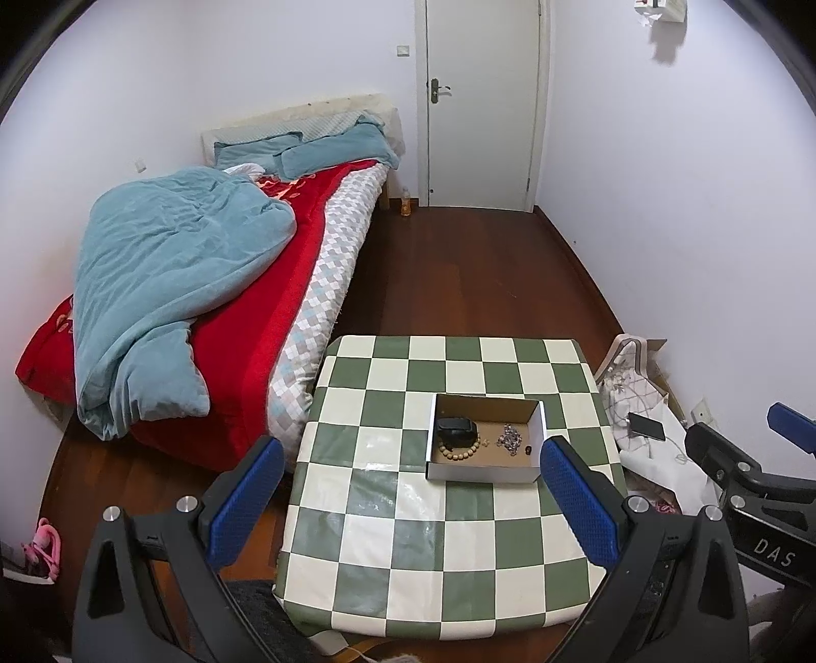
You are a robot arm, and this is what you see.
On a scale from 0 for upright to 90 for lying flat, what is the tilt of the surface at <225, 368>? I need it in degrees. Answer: 85
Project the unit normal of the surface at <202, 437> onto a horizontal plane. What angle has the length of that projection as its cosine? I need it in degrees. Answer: 14
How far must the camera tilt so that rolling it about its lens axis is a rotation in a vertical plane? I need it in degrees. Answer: 43
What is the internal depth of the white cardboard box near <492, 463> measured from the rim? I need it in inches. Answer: 2.7
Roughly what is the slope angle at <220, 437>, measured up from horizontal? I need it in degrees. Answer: 74
